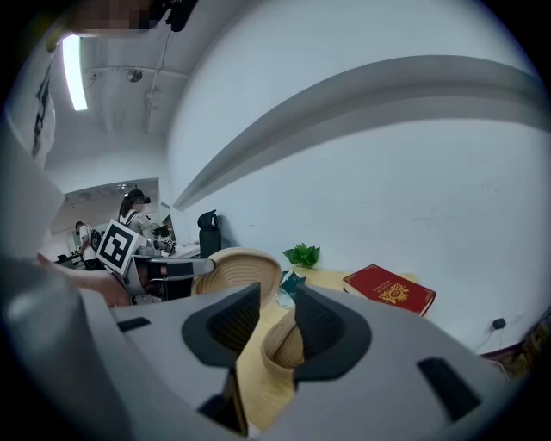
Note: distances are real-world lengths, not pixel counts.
| the spot at pixel x=205, y=219 ↔ the spot at pixel x=338, y=195 distance | 112.8cm |
| Euclidean the spot at pixel x=217, y=265–the spot at pixel x=223, y=244 | 117.4cm |
| closer to viewer the spot at pixel x=217, y=265 vs the spot at pixel x=223, y=244 | The spot at pixel x=217, y=265 |
| far object the spot at pixel x=205, y=219 vs the spot at pixel x=320, y=307 | The spot at pixel x=205, y=219 |
| the spot at pixel x=227, y=246 farther than the spot at pixel x=338, y=195 by | 72.9cm |
